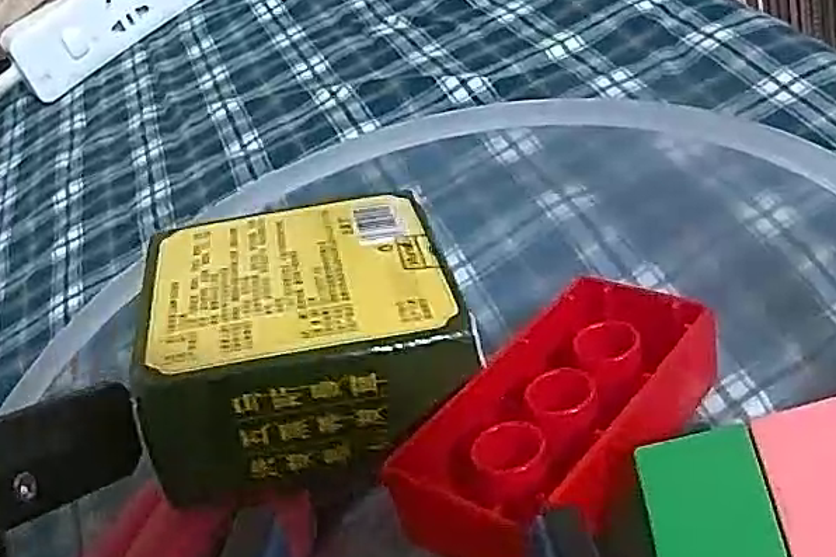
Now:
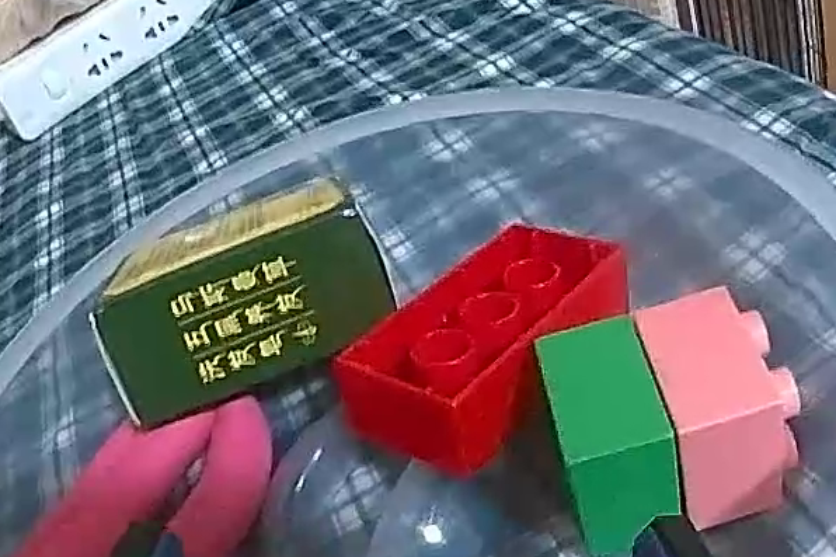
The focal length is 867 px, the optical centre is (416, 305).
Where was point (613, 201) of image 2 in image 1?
[703, 232]
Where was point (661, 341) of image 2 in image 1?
[783, 465]
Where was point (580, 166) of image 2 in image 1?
[664, 185]
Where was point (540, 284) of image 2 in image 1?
[617, 357]
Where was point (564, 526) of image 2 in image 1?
out of view
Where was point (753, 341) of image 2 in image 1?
out of view
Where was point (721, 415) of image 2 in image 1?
out of view
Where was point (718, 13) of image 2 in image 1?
out of view
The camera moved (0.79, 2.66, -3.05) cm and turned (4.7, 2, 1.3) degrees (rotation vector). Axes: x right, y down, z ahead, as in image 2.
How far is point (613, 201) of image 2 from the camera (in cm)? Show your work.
Same point in image 1: (703, 232)
Lens distortion: too large to triangulate
Estimated depth ≈ 23.5 cm
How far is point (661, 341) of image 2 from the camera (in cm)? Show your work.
Same point in image 1: (783, 465)
Lens distortion: too large to triangulate
Estimated depth ≈ 15.1 cm
